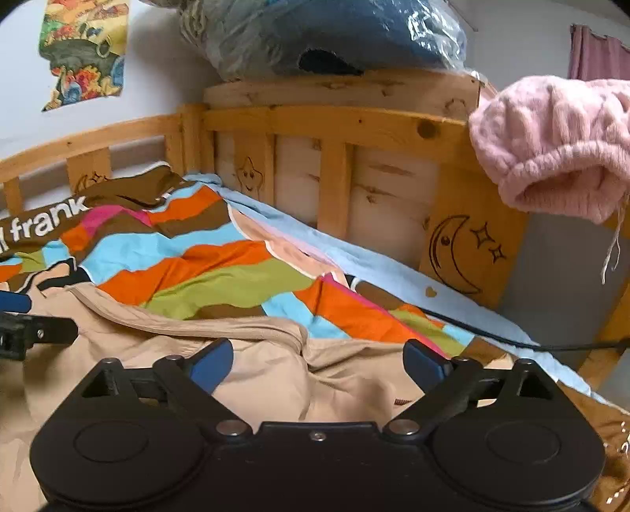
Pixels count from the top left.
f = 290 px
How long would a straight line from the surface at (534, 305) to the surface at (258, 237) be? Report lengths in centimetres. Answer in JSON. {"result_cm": 40.8}
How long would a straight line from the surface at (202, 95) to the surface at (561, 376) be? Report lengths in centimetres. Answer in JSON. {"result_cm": 98.0}
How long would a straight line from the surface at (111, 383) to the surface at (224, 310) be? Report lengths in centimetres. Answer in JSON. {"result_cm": 23.2}
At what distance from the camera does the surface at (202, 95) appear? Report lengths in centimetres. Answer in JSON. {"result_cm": 69.1}
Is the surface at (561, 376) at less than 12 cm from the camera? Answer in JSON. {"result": false}
